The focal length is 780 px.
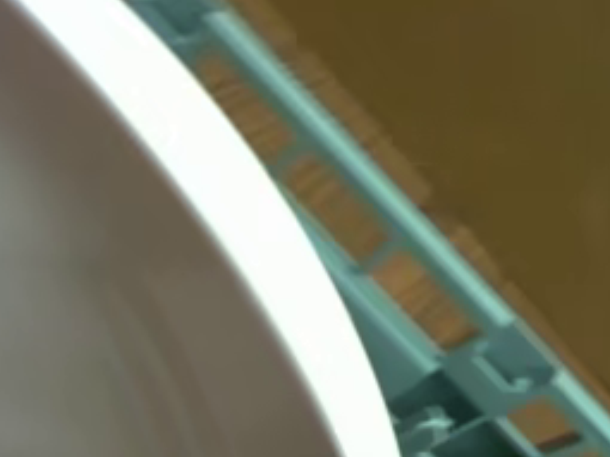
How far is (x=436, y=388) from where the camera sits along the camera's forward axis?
0.326 m

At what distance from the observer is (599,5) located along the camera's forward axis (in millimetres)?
376

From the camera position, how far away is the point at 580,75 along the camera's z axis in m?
0.397

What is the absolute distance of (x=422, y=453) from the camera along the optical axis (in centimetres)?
33.6

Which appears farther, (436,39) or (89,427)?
(436,39)

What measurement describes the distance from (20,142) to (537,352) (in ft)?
0.769

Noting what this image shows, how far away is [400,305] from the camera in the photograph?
0.323 m

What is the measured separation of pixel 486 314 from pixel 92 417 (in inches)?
7.71

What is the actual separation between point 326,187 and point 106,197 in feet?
0.673

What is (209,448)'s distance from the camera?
0.402ft

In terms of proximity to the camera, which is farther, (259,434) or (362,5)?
(362,5)

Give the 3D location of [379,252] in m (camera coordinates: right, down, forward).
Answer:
(0.031, 0.010, 0.311)

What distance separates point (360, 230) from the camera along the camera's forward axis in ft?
1.021

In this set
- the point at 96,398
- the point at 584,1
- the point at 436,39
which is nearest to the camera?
the point at 96,398

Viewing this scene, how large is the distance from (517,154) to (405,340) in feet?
0.553

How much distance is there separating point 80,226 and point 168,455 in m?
0.041

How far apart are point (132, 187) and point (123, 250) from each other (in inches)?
0.50

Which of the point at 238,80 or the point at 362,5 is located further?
the point at 362,5

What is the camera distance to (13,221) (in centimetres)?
12.4

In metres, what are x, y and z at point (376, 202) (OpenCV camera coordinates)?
(0.028, -0.010, 0.299)

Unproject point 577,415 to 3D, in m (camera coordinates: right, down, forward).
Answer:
(0.110, 0.075, 0.298)

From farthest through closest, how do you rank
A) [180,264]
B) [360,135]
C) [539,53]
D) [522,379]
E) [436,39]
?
[360,135]
[436,39]
[539,53]
[522,379]
[180,264]

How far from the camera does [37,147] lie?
0.112 m
